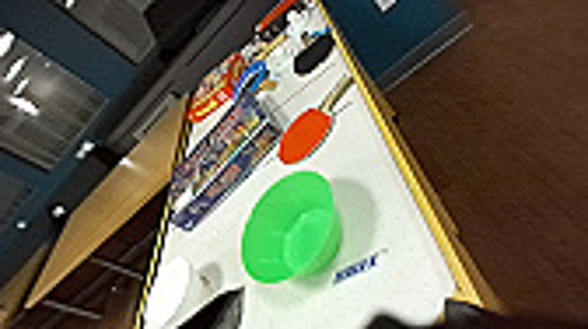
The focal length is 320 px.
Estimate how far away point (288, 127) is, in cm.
80.6
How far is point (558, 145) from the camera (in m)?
1.101
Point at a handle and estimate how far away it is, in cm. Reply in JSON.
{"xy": [344, 82], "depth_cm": 72.6}
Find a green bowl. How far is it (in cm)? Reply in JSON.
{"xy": [292, 239], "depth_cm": 58.6}
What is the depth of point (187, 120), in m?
1.680
